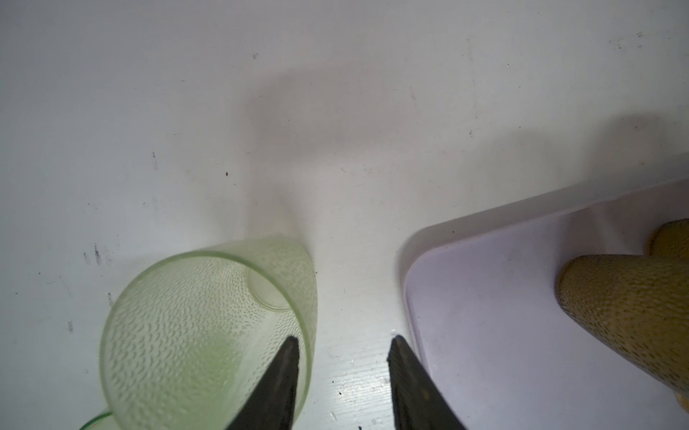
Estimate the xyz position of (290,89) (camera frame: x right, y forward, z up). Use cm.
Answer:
(-4.4, 19.9, 9.2)

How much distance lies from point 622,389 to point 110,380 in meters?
0.347

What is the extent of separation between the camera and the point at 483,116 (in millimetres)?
199

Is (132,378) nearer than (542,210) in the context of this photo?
Yes

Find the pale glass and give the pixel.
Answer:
[201,326]

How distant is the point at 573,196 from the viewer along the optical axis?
19.8 cm

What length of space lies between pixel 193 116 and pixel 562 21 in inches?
12.28

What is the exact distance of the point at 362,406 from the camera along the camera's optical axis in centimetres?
20.5

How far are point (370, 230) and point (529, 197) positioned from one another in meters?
0.133

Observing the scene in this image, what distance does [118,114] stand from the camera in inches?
7.84

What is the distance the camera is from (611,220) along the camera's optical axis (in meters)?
0.197

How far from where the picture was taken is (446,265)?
7.79 inches

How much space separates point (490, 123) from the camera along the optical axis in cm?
19.9

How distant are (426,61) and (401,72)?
22mm

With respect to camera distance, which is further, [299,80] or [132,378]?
[299,80]

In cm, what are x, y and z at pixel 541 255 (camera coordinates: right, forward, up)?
(16.2, 19.8, -3.5)

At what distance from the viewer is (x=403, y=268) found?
0.199 metres

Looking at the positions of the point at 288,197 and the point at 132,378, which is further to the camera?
the point at 288,197
